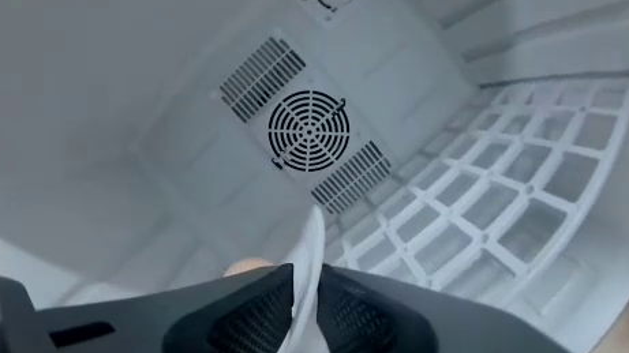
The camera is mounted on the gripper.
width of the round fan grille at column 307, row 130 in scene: 0.083 m
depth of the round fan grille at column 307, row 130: 0.204 m
